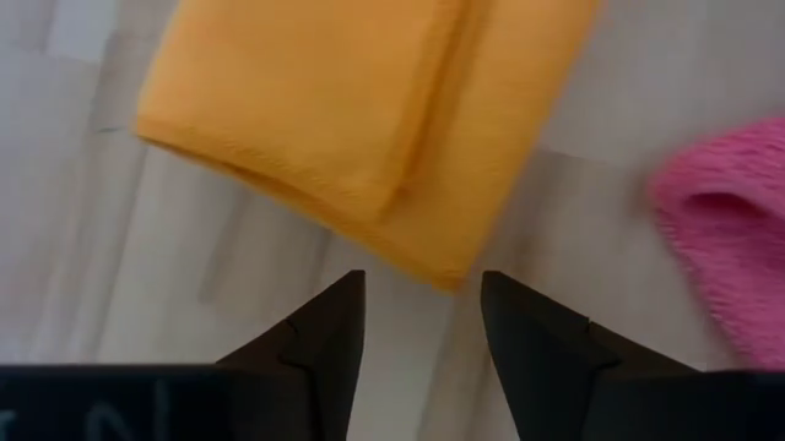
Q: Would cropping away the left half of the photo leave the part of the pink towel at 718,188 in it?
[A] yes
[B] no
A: [A]
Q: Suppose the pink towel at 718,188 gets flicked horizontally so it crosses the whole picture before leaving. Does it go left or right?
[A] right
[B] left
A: [B]
